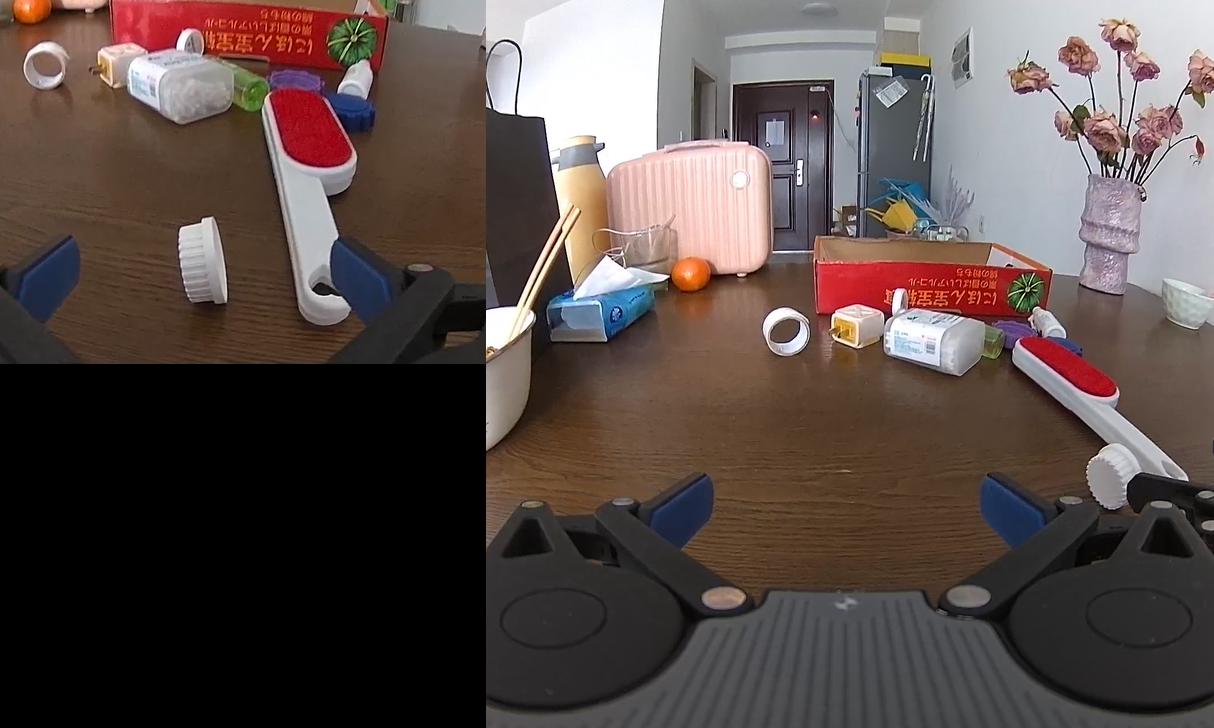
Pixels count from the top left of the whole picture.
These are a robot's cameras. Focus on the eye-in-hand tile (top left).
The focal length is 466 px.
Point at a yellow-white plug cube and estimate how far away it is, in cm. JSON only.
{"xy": [119, 64], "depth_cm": 45.6}
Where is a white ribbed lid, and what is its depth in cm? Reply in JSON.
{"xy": [204, 261], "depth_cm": 19.8}
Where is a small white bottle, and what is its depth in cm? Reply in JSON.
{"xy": [356, 78], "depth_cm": 42.7}
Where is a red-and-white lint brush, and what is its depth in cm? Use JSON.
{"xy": [309, 176], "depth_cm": 28.3}
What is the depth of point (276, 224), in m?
0.275
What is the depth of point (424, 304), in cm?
7.4
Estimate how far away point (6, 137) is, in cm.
36.8
